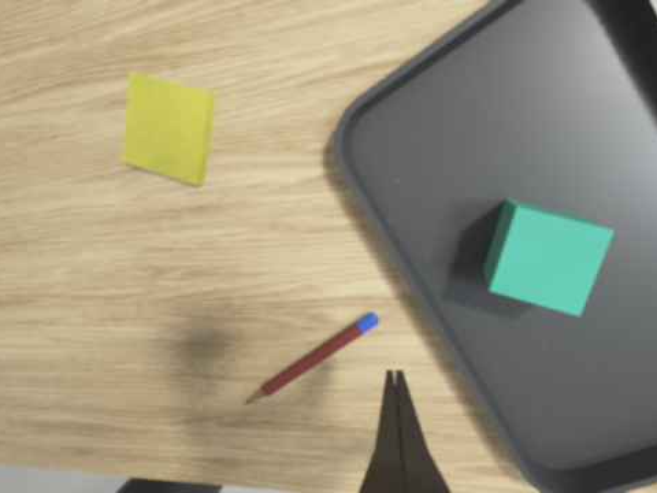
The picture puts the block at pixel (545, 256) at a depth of 151 mm.
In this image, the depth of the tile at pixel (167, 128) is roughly 236 mm.
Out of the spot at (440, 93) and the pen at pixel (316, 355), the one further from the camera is the pen at pixel (316, 355).
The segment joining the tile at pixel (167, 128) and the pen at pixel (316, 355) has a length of 160 mm.
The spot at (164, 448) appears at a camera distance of 302 mm.
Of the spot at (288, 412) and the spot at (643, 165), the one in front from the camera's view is the spot at (643, 165).
